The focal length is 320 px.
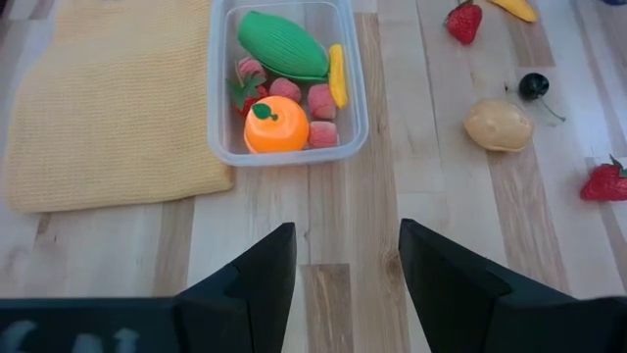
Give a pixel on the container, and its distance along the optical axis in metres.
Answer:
(217, 147), 0.234 metres

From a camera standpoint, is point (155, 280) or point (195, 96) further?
point (195, 96)

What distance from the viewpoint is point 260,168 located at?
0.285 meters

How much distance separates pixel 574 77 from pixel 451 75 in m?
0.125

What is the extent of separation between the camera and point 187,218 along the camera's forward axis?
0.887ft

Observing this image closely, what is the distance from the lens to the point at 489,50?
0.328 meters

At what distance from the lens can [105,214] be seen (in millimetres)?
271

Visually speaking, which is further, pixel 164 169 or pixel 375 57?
pixel 375 57

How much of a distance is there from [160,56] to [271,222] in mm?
176

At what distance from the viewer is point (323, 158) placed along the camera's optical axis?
0.771 ft

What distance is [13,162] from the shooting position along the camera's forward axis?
25.4 centimetres

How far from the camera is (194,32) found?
11.06 inches

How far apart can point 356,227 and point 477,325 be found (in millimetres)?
207

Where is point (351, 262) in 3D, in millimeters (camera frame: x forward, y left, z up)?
(260, -28, -67)

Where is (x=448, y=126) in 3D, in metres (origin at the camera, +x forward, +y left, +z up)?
(0.300, -0.125, 0.051)

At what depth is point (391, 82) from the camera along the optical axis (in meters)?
0.315

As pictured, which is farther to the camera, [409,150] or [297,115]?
[409,150]

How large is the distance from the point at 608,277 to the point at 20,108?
508 millimetres
